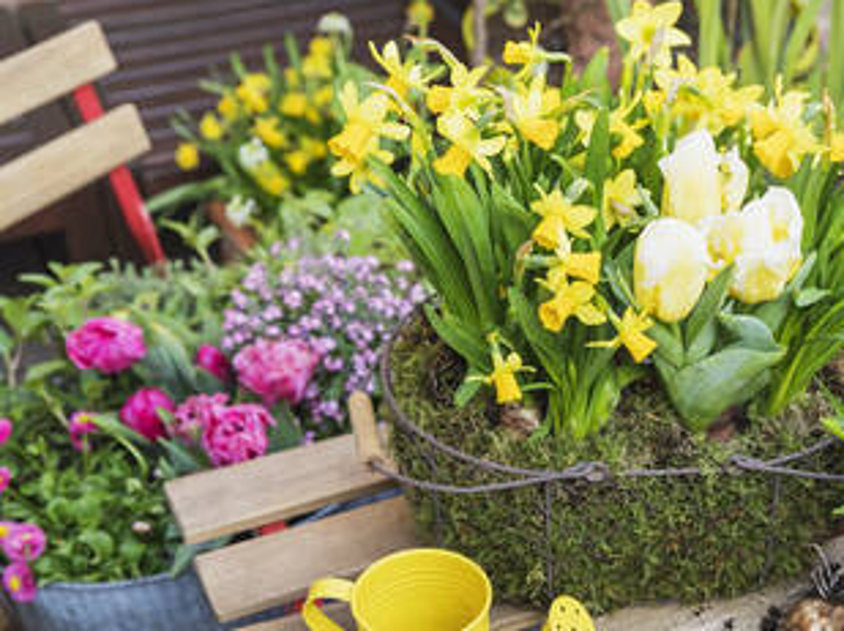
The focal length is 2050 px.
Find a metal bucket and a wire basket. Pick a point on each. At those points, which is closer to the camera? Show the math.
Metal bucket: at (127, 629), depth ~ 169.6 cm
Wire basket: at (599, 498), depth ~ 132.3 cm
Comparison: 132.3 < 169.6
Answer: wire basket
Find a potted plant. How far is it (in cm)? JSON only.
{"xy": [626, 310], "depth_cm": 127.6}
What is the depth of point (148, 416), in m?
1.729
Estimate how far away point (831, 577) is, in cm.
141.7
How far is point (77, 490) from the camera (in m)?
1.736
